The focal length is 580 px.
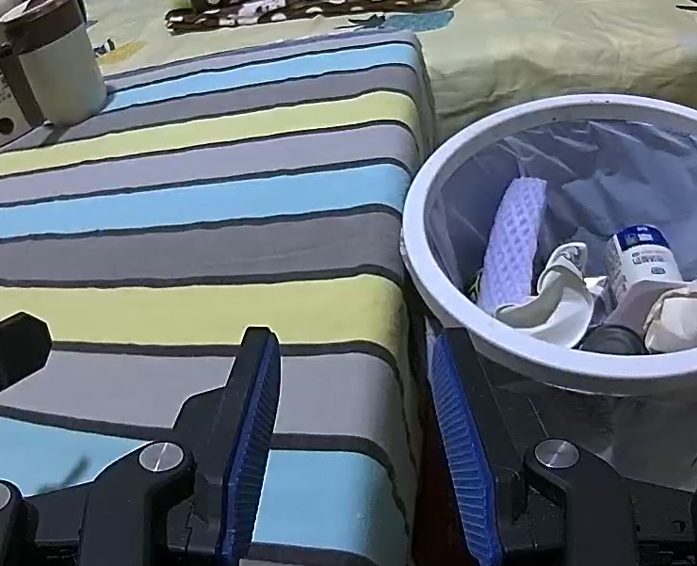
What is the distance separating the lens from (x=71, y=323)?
0.32m

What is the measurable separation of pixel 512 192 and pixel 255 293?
18.6cm

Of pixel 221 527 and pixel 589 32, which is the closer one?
pixel 221 527

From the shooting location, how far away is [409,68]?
477 mm

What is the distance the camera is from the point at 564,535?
6.9cm

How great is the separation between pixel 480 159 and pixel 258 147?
165 millimetres

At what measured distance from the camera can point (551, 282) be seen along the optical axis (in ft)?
0.88

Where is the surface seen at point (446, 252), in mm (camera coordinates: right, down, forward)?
(61, -18, 355)

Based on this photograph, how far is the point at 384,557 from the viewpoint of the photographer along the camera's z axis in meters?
0.21

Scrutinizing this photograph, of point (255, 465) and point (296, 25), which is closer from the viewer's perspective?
point (255, 465)

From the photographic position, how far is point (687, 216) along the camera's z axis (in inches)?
13.88

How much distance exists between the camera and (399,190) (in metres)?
0.35

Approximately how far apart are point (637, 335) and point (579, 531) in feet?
0.79

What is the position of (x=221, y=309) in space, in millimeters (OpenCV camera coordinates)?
(-67, 15, 305)

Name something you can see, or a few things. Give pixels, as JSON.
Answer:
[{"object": "clear plastic liner", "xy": [611, 236]}]

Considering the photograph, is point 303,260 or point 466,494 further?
point 303,260

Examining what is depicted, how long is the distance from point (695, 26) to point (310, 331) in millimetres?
645

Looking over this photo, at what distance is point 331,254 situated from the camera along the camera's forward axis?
319mm
